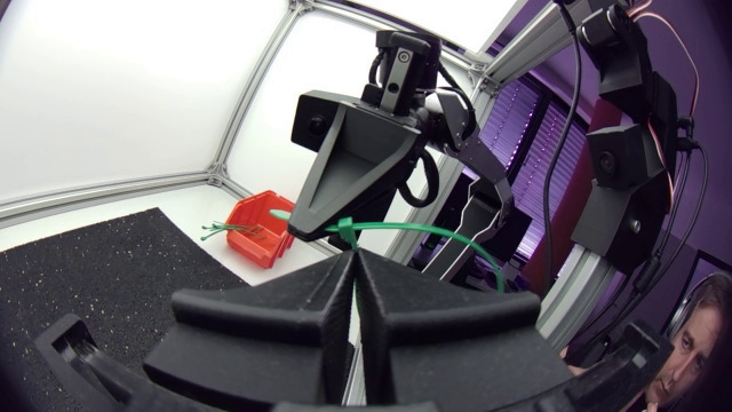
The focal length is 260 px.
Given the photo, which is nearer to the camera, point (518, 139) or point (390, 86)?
point (390, 86)

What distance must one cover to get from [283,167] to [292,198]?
11.2cm

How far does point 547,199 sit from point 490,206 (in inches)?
8.52

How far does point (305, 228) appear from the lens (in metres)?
0.10

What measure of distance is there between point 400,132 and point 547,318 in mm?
167

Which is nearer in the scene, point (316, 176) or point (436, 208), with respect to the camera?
point (316, 176)

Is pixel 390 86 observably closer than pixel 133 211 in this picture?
Yes

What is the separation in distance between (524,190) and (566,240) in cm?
75.1

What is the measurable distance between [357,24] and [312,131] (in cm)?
77.9

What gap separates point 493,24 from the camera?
0.48 meters

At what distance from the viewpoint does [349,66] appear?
2.624ft

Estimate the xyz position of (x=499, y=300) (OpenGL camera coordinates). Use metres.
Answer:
(0.027, -0.021, -0.040)

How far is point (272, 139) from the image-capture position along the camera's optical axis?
2.852 feet

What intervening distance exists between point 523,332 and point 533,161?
2.87 metres

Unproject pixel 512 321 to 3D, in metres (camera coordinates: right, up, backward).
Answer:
(0.029, -0.025, -0.037)

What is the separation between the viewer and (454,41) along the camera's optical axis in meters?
0.67

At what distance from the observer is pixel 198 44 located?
0.53 meters

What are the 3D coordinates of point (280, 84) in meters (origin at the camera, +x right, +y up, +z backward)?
(-0.264, 0.365, -0.842)

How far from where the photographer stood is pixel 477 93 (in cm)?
71.7

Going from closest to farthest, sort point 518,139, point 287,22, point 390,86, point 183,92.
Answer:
point 390,86, point 183,92, point 287,22, point 518,139

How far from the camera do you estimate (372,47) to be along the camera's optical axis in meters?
0.78

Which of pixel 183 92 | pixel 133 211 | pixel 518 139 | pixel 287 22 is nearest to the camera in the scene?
pixel 133 211

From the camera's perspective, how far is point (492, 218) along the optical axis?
39.0 centimetres
